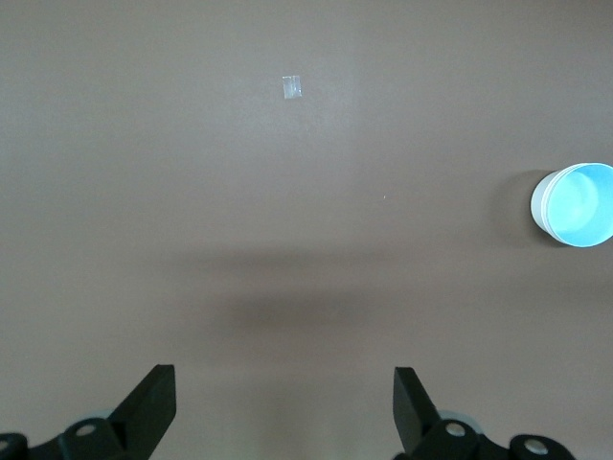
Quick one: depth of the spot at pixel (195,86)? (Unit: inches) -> 20.4 in
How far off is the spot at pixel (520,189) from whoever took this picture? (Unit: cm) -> 56.7 cm
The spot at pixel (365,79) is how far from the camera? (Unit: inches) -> 20.7 in
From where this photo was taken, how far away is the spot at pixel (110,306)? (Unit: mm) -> 571 mm
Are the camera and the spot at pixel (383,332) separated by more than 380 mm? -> yes
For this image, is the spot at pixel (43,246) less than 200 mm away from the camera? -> no
